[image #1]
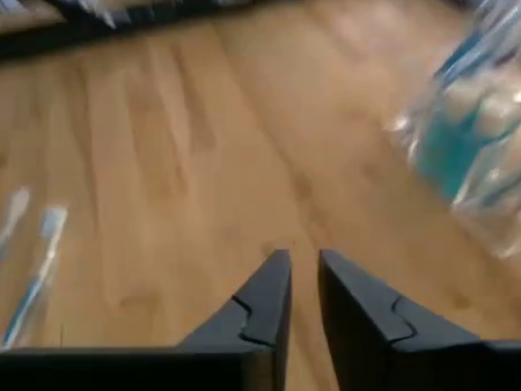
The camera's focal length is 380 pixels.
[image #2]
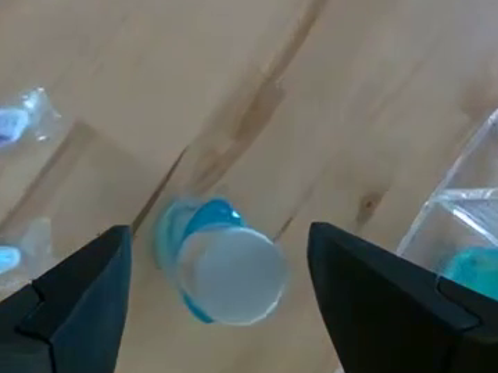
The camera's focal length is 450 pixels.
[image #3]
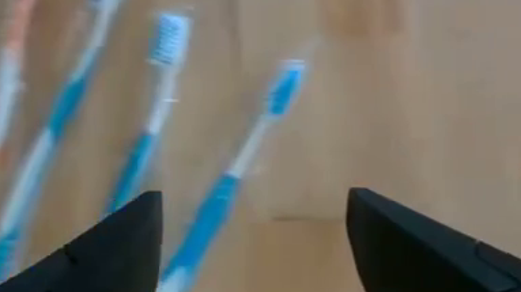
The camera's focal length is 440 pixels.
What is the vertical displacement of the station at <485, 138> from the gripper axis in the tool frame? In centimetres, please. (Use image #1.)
The station at <485, 138> is 0.3 centimetres up.
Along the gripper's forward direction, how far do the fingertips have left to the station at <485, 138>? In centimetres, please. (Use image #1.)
About 18.6 centimetres, forward only.
